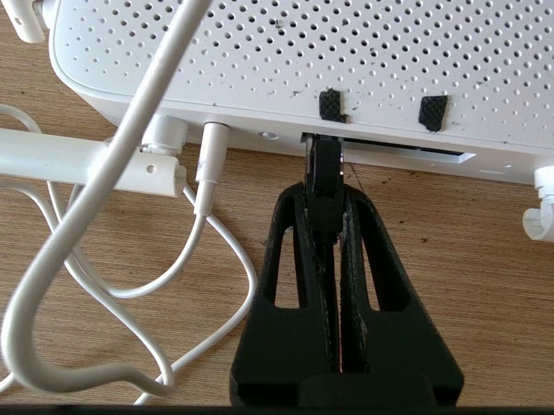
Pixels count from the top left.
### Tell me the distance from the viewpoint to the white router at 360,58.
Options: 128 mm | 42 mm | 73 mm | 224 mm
128 mm

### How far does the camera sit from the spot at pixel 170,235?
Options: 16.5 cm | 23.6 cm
16.5 cm

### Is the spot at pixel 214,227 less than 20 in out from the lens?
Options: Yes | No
Yes

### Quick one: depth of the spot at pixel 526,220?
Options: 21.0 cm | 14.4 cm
14.4 cm

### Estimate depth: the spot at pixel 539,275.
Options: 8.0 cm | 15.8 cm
15.8 cm

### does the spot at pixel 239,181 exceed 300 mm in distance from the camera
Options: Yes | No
No

